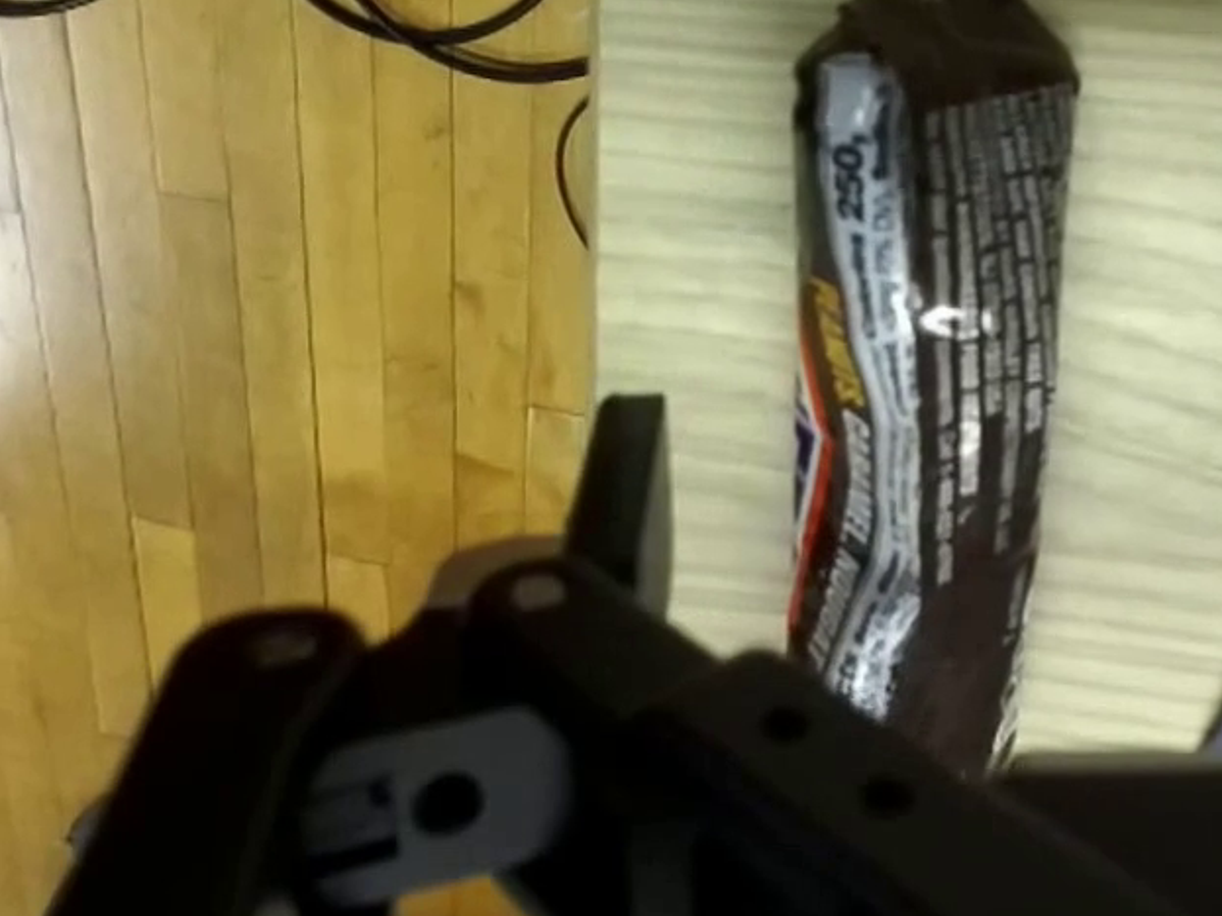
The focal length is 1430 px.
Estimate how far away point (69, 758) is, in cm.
142.8
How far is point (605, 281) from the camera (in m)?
0.20
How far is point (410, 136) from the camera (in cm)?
104.8
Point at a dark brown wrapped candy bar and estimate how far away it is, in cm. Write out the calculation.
Location: (940, 279)
Edge pixels: (799, 364), (1055, 381)
Span in the image = √((1055 − 799)² + (381 − 364)²) = 257 px
Actual span ≈ 3.1 cm
Depth = focal length × actual span / span in the image = 1430 × 3.1 / 257 = 17.2 cm
